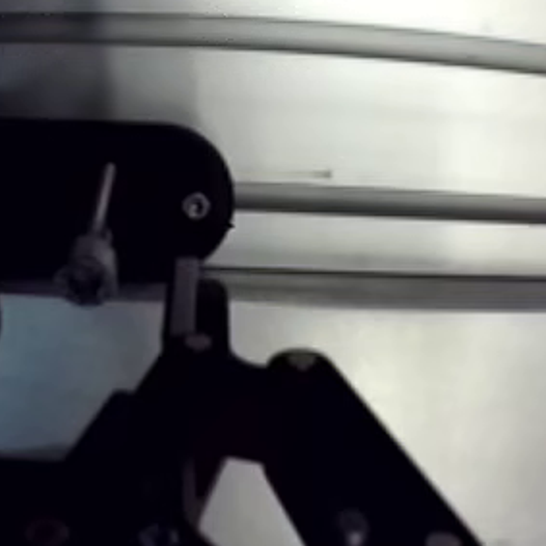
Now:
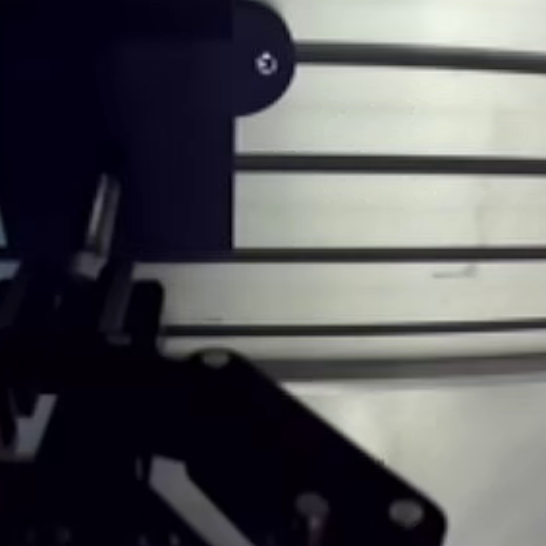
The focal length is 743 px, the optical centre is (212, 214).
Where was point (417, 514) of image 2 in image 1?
on the gripper
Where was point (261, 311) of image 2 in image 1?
[386, 160]
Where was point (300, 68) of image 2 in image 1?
out of view
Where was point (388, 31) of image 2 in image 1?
out of view
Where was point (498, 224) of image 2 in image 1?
out of view
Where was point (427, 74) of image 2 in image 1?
out of view
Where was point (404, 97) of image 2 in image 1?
out of view
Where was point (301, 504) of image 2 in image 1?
on the gripper
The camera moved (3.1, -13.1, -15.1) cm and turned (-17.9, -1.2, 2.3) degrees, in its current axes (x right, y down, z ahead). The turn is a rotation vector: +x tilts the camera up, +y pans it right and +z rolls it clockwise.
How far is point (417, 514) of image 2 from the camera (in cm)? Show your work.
Same point in image 1: it moves with the camera, so can't triangulate
Estimated depth: about 9.0 cm
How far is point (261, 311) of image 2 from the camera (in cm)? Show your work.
Same point in image 1: (386, 160)
Lens distortion: small
Without the rotation = (386, 160) rotated by (17.9, 1.2, -2.3) degrees = (409, -96)
Disparity in y = -96 - 311 = -407 px
Pixels from centre = -96 - 214 = -310 px
Depth = (focal length * move down - pixels from centre * move ahead) / disparity = (743 * (-13.1) - (-310) * (-15.1)) / (-407) = (-9733.3 - 4681) / (-407) = -14414.3 / (-407) = 35.4 cm
